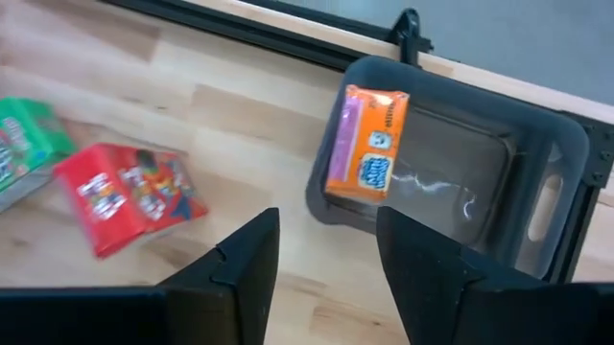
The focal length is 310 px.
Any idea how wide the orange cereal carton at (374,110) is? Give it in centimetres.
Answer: 3.9 centimetres.
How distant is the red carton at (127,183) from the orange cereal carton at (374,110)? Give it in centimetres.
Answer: 17.7 centimetres.
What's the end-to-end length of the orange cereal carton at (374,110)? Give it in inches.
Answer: 2.7 inches.
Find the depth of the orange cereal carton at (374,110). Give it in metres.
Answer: 0.196 metres.
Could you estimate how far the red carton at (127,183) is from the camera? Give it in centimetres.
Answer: 21.8 centimetres.
